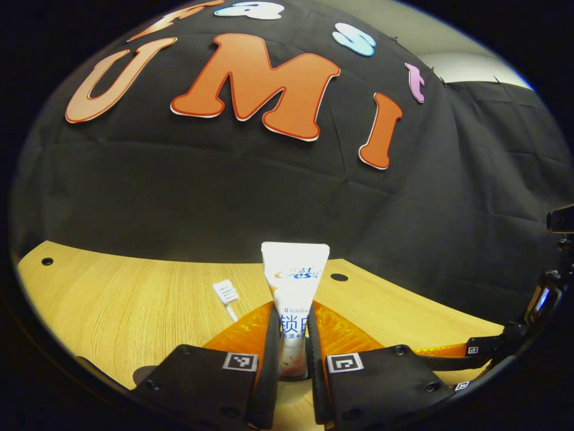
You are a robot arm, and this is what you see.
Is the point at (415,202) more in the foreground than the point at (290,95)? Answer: no
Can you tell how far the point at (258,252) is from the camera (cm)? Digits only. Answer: 53.1
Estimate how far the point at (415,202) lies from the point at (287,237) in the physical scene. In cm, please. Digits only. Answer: 55.4
